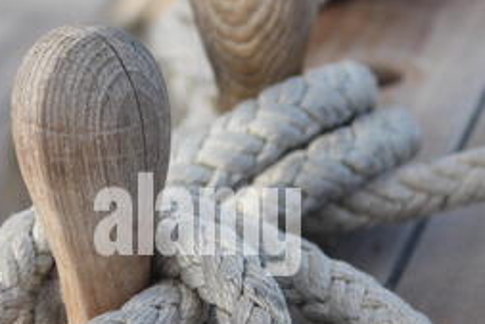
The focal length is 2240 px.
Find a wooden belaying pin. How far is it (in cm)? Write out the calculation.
Position in the image: (92, 154)
Edges: (85, 27), (104, 311)
Apparent span = √((104 − 85)² + (311 − 27)²) = 285 px
True span ≈ 10.5 cm
Depth = focal length × true span ÷ apparent span = 2240 × 10.5 ÷ 285 = 82.5 cm
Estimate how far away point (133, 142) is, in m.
0.826
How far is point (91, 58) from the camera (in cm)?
82.0
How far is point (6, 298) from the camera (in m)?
0.873
